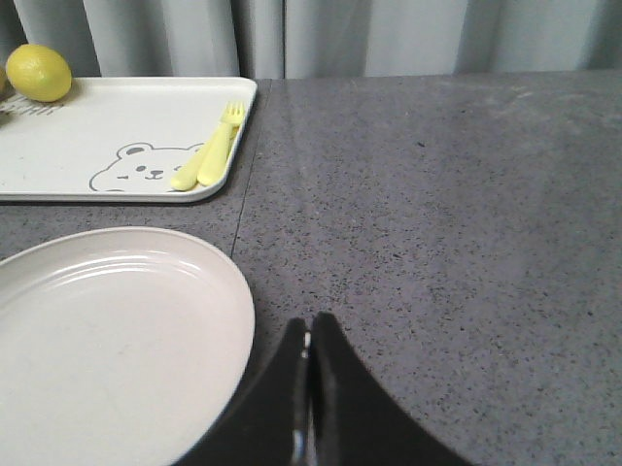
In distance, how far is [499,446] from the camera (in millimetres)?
243

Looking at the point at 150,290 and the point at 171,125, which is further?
the point at 171,125

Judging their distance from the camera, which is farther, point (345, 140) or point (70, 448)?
point (345, 140)

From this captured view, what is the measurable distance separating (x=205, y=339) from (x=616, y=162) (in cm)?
40.9

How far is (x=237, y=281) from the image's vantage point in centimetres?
30.5

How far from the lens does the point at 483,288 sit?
329mm

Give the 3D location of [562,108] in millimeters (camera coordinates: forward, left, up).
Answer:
(554, -292, 130)

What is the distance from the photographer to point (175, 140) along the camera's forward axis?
0.508m

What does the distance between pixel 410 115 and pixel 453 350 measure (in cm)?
33.3

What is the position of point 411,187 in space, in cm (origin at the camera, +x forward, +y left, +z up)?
(43.1, -9.3, 3.1)

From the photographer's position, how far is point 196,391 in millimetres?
267

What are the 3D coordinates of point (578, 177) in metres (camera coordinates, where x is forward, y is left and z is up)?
(0.437, -0.245, 0.040)

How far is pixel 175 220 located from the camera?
0.400 meters

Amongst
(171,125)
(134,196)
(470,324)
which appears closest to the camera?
(470,324)

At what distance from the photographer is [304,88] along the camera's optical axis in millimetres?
622

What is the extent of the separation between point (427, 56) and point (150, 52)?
0.383 meters

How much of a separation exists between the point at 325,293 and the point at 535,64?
20.25 inches

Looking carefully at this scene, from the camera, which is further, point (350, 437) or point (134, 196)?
point (134, 196)

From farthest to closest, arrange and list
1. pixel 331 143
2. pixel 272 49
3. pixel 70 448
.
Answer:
1. pixel 272 49
2. pixel 331 143
3. pixel 70 448

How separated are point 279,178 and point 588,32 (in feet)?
1.547

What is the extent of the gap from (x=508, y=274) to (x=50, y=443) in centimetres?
29.9

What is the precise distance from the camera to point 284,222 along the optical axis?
39.5 centimetres

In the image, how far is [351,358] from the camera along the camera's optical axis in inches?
3.57
